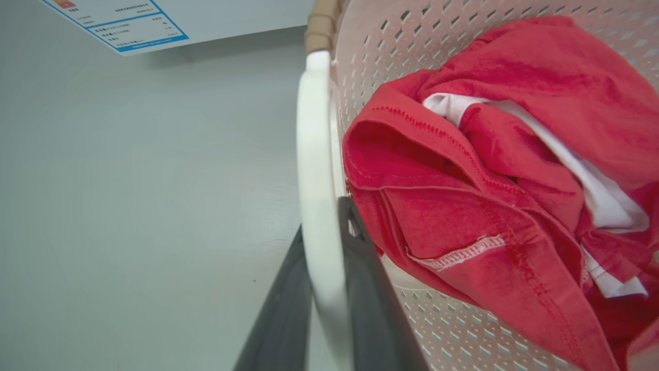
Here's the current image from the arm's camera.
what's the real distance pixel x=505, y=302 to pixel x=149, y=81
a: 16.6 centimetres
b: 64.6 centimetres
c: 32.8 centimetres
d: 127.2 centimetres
c
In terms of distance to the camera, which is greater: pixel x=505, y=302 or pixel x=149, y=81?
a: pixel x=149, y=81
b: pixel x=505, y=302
a
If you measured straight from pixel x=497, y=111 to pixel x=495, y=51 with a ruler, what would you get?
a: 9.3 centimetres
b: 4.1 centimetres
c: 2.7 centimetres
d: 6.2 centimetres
b
